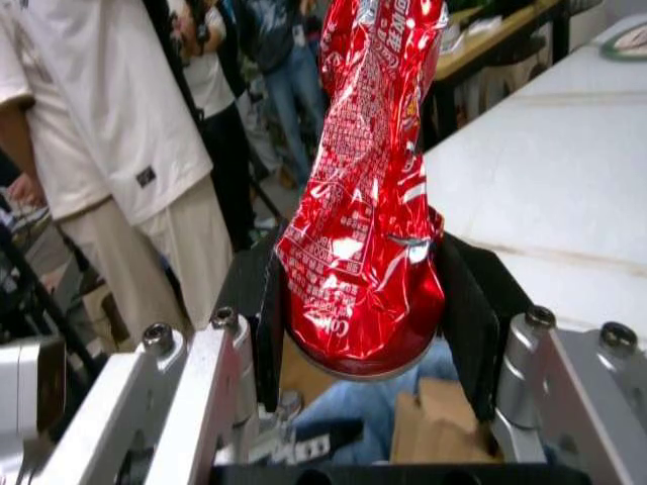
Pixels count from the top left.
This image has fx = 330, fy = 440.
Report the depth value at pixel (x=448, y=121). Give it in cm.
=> About 121.2 cm from the camera.
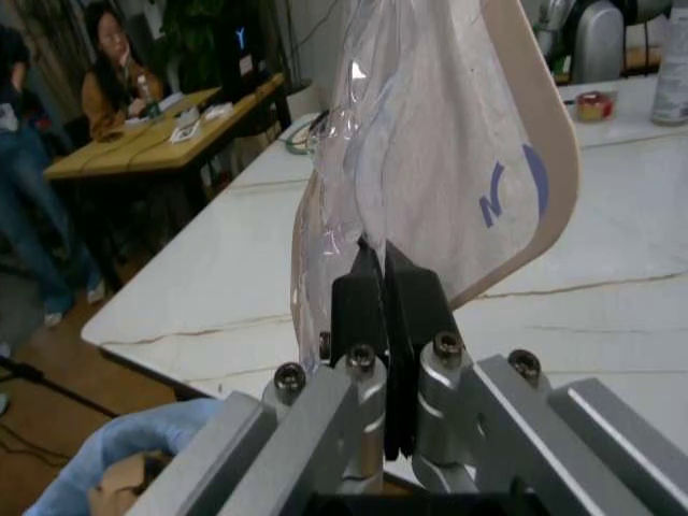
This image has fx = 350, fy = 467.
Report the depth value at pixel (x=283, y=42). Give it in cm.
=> About 269.8 cm from the camera.
